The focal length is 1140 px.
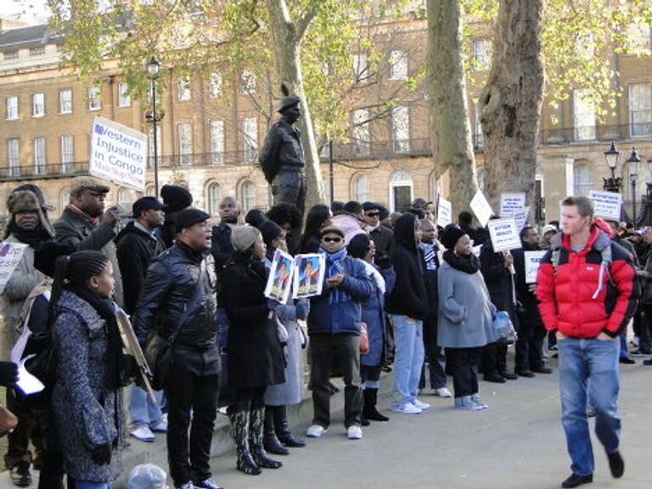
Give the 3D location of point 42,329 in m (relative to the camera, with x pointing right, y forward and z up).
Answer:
(-1.74, 7.02, -0.52)

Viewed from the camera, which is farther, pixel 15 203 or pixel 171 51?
pixel 171 51

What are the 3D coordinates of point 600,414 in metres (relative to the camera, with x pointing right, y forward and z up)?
(2.00, 8.34, -1.24)

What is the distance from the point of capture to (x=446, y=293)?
11.9 meters

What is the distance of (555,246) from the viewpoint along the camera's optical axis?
29.8 ft

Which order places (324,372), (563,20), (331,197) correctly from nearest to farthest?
(324,372)
(563,20)
(331,197)

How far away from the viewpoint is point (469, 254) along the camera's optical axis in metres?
11.9

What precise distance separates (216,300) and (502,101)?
11.1m

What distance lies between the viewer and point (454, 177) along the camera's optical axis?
2020cm

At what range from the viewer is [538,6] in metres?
18.5

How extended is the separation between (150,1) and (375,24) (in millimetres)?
15682

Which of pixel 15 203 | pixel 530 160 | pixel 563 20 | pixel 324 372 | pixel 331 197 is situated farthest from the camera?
pixel 331 197

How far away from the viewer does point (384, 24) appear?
51000 millimetres

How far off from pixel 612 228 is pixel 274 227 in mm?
6403

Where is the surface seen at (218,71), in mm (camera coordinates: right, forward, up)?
(-3599, 38344, 5790)

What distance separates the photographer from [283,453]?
31.2 feet

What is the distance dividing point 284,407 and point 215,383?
6.60ft

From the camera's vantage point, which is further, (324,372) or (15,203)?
(324,372)

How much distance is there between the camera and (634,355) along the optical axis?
16.2m

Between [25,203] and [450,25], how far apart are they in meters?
13.1

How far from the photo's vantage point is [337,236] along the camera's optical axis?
10.1 meters

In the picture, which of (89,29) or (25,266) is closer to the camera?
(25,266)

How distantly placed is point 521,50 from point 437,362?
776cm
